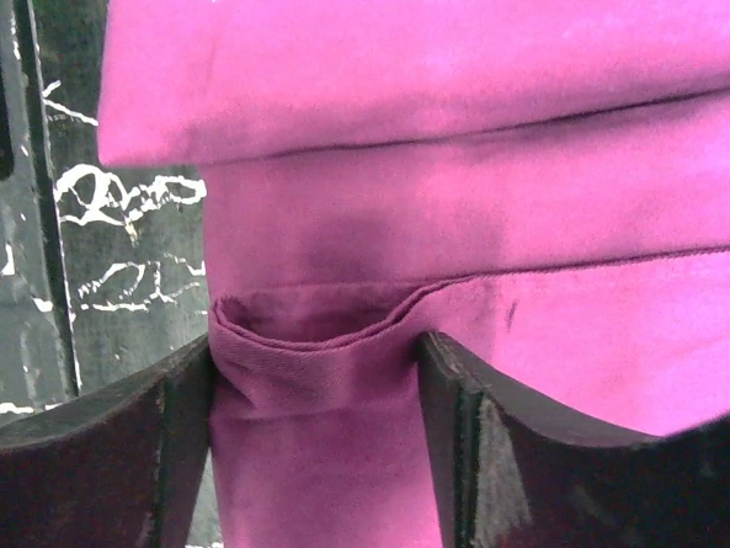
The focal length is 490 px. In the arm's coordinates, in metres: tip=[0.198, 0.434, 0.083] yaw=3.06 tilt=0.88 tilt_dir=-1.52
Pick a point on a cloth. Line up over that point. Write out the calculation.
Cloth: at (495, 166)
Where the gripper would land: (320, 339)
Offset right in the image: about 0.052 m
Offset up in the image: about 0.051 m
Image right, in the arm's axes = (cos(yaw), sin(yaw)) = (cos(3.06), sin(3.06)) = (-0.997, 0.082)
Image up, in the arm's axes = (-sin(yaw), cos(yaw)) = (-0.082, -0.997)
Move = offset right * image right + offset up * image up = 0.052 * (-0.997, 0.082) + 0.051 * (-0.082, -0.997) = (-0.056, -0.047) m
Target = tip + move = (0.198, 0.434) + (-0.056, -0.047) = (0.142, 0.387) m
Length of the move = sqrt((-0.056)^2 + (-0.047)^2) = 0.073 m
Lined up before the move (within 0.02 m)? 0.073 >= 0.02, so no
